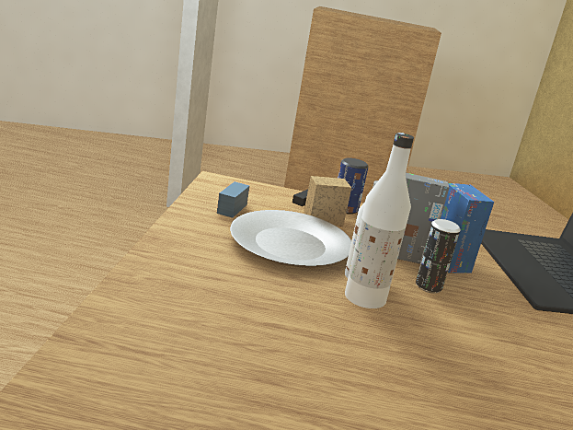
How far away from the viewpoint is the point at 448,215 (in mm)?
1186

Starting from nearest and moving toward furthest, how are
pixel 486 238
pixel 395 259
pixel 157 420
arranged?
pixel 157 420 → pixel 395 259 → pixel 486 238

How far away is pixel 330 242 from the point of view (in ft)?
3.960

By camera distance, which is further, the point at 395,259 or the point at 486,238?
the point at 486,238

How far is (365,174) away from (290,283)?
1.399 feet

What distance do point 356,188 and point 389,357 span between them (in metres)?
0.559

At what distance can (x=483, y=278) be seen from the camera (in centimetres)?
118.3

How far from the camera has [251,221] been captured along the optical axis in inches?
48.36

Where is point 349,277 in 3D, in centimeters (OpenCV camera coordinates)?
(11.2, 11.0, 101.5)

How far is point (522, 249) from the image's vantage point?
133.1 cm

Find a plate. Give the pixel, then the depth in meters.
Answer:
(291, 238), 1.208 meters

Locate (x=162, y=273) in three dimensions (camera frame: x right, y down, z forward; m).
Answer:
(-0.212, 0.101, 1.004)

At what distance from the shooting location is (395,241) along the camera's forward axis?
3.150 feet

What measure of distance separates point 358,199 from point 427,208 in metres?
0.254

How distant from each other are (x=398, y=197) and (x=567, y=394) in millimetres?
393

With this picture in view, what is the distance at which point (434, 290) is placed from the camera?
1083mm

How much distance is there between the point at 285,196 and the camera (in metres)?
1.432

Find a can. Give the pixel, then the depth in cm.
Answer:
(437, 255), 105.6 cm

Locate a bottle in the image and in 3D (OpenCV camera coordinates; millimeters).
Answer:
[381, 231], at (156, 27, 948)

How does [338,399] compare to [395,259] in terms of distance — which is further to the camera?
[395,259]
